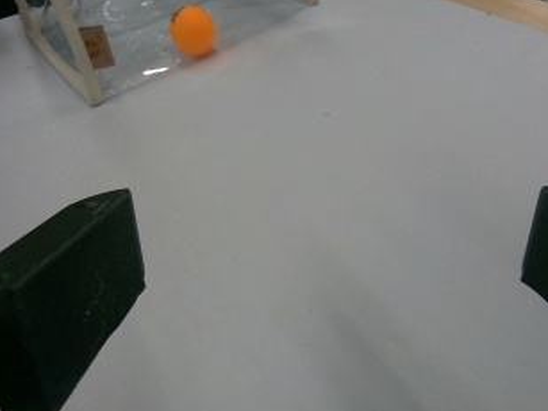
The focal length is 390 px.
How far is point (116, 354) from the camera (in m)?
0.182
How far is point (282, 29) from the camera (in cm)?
37.7
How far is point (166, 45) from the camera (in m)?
0.377
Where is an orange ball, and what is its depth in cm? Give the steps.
Location: (193, 25)
Endpoints: (170, 31), (215, 31)
Size in the image = 215 - 170 = 45 px
Actual size ≈ 3.8 cm
Distance = focal length * actual size / size in the image = 390 * 3.8 / 45 = 32.9 cm
